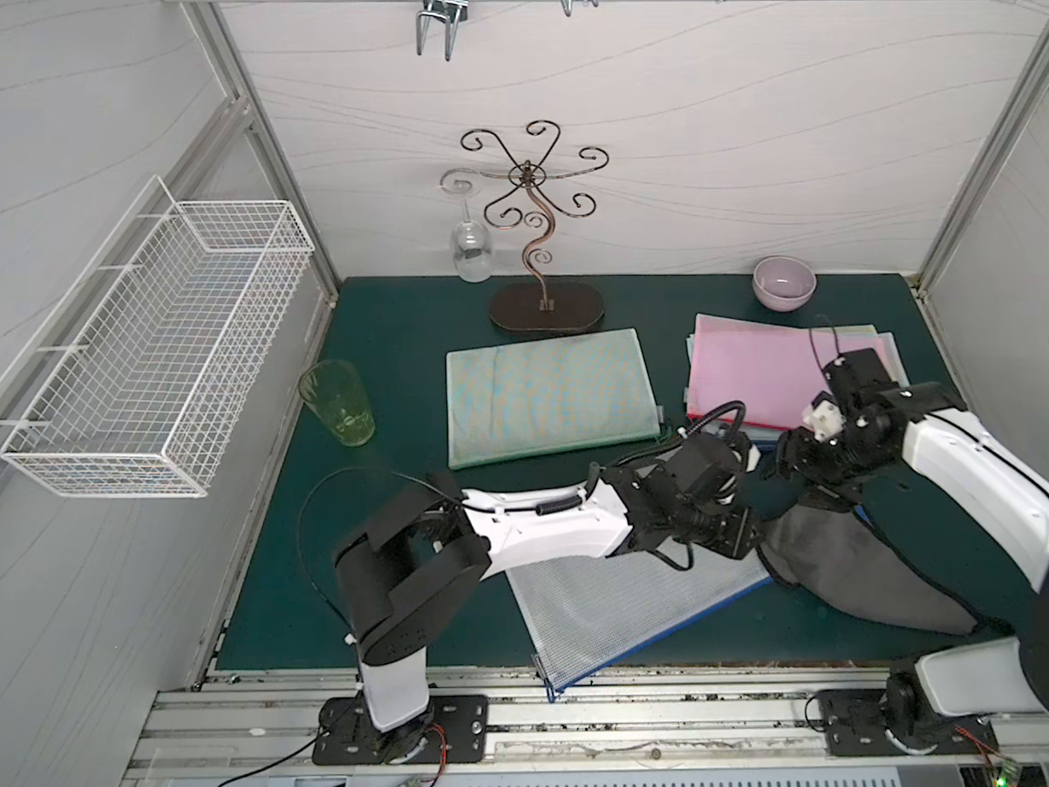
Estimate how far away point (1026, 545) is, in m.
0.484
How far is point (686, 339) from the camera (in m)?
1.148
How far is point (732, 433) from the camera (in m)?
0.747
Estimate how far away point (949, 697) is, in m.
0.618
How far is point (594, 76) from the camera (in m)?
0.947
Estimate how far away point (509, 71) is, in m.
0.939
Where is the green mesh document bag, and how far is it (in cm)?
(571, 395), 103.5 cm
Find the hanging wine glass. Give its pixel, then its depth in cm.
(471, 242), 98.0 cm
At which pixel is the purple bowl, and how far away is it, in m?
(781, 283), 1.197 m
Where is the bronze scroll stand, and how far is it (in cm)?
(539, 306), 117.7 cm
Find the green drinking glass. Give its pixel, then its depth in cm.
(333, 390), 96.3 cm
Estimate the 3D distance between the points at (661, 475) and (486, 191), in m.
0.483
